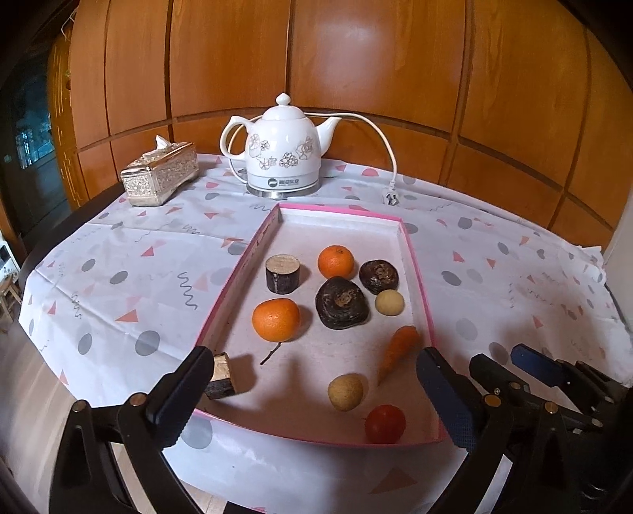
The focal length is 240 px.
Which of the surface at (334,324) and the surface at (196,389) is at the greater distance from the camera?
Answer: surface at (334,324)
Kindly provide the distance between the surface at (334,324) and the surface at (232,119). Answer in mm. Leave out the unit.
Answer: 407
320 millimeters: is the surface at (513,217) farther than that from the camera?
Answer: yes
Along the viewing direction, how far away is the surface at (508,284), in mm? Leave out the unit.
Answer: 295
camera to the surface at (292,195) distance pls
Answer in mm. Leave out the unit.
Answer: 434
